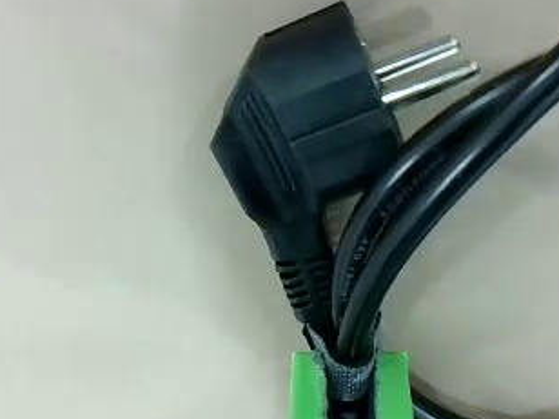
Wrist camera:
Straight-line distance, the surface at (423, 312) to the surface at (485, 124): 7 cm.
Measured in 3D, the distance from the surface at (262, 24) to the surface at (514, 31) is 5 cm.
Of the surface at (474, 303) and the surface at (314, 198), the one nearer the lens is the surface at (314, 198).
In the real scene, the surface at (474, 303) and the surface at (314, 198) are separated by 6 cm, point to point.
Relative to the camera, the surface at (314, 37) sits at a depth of 11 cm.
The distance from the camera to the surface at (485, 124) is 11 cm.
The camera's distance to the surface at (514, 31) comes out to 13 cm.
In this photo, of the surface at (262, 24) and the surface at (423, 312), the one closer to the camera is the surface at (262, 24).
